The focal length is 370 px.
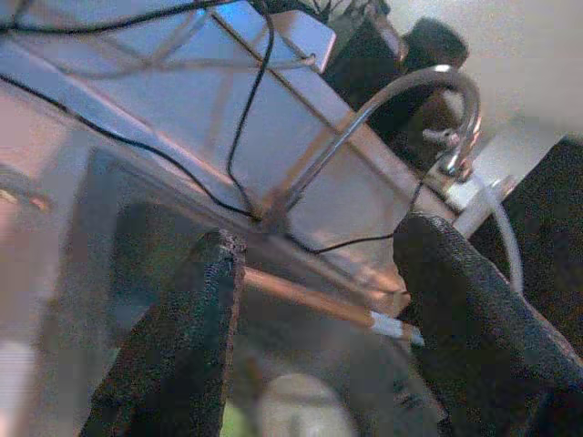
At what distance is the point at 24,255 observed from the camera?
0.692ft

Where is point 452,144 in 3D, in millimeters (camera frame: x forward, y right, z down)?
(407, 178, -86)

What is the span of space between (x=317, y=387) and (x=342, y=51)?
0.524 meters

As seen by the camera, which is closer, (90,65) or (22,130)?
(22,130)

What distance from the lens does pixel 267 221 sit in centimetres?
54.5

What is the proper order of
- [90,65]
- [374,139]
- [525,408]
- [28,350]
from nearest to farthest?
[525,408]
[28,350]
[90,65]
[374,139]

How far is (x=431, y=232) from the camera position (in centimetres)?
8.8

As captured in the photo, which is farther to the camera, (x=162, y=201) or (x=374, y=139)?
(x=374, y=139)

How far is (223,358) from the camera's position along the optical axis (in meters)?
0.073

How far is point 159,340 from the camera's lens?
0.206ft

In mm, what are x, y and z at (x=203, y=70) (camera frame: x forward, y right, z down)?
(459, -113, -190)

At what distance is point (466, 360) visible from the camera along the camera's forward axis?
67 mm

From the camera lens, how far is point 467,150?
391 mm

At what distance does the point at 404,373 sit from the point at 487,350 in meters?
0.548

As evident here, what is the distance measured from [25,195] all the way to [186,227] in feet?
0.714

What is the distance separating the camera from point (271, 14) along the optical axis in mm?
431

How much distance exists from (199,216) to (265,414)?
27.2 cm
